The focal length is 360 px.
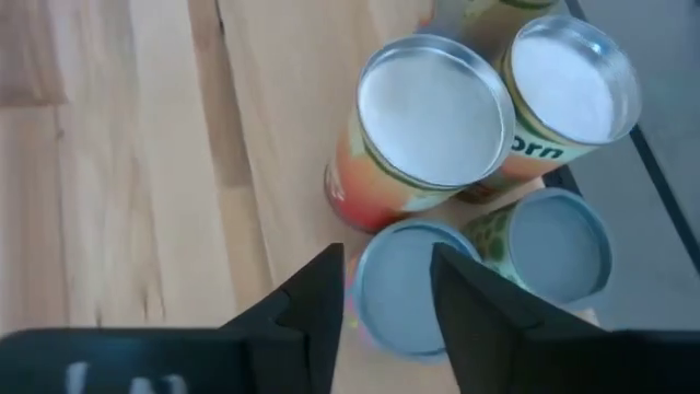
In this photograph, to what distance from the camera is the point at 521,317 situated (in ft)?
0.201

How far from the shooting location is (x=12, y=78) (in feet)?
0.842

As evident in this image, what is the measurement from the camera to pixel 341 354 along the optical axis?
0.207 m

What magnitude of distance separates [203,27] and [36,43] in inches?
4.78

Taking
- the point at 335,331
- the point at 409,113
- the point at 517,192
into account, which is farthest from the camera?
the point at 517,192

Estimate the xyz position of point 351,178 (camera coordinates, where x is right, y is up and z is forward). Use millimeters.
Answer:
(0, 11, 179)

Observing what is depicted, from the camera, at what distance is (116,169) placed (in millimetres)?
253

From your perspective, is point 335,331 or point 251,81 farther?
point 251,81

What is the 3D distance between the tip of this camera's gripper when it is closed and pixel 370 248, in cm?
6.4

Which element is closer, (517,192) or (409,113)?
(409,113)

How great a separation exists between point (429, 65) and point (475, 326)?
0.121 meters

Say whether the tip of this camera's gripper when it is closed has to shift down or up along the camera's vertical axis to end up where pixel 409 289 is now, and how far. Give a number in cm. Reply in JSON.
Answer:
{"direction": "down", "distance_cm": 2.4}

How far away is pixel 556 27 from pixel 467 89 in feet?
0.234

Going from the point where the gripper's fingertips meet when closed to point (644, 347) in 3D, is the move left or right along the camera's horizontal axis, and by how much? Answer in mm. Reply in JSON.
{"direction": "right", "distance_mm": 20}

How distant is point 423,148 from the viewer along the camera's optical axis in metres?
0.143

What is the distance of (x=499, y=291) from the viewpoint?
0.235 feet

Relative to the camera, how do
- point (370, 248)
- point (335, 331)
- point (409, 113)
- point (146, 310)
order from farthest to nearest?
point (146, 310) > point (370, 248) > point (409, 113) > point (335, 331)

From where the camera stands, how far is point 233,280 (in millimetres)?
247

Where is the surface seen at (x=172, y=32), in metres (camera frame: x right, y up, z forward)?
(-0.151, 0.141, 0.295)

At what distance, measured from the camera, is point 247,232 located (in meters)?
0.259

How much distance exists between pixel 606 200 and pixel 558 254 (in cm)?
127.1

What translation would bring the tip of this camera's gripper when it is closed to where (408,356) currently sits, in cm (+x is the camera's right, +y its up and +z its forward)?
(1.5, -5.2, 5.1)

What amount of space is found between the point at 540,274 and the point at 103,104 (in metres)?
0.317

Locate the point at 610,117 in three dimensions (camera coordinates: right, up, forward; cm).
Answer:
(12.5, 4.0, 17.0)

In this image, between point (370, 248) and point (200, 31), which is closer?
point (370, 248)

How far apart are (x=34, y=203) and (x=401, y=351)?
0.840 feet

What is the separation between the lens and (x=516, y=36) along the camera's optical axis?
0.565 feet
